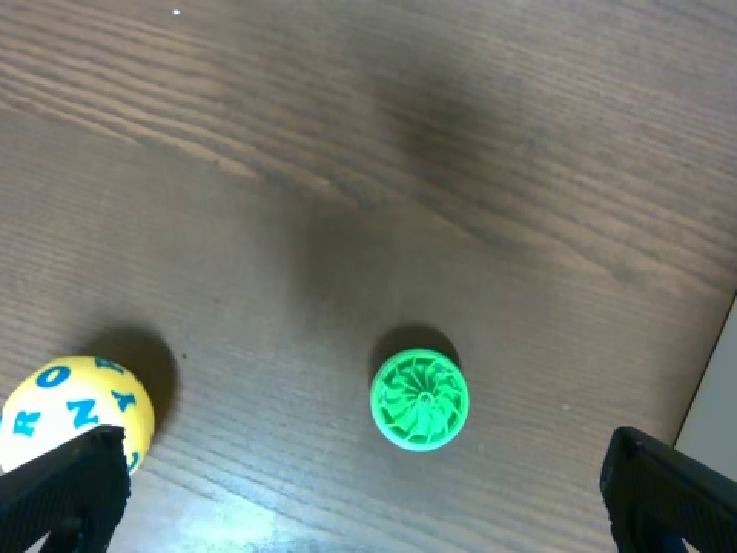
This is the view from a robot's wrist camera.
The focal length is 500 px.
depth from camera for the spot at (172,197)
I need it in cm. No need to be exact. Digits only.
29

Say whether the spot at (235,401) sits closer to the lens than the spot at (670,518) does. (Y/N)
N

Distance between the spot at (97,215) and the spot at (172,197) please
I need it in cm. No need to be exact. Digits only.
4

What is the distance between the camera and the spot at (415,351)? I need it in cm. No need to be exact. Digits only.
27

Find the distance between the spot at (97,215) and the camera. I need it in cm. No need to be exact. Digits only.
29

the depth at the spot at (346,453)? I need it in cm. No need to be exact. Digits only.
28

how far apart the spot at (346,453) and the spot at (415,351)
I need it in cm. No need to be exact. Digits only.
7

